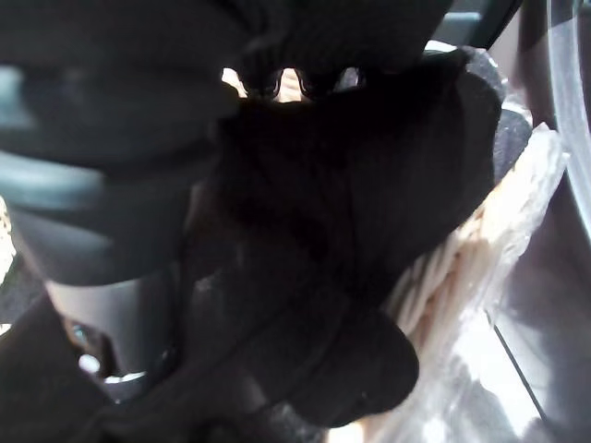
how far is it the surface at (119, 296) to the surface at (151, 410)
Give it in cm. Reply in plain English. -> Around 3.9 centimeters.
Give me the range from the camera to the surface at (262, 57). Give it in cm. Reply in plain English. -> Depth: 7.9 centimeters.
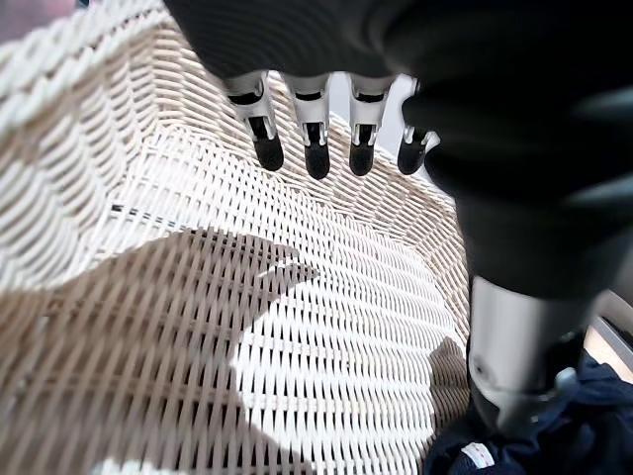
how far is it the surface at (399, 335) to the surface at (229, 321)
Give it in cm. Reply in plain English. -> Around 13.3 centimeters.
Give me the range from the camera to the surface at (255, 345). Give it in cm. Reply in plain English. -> Depth: 15.4 centimeters.
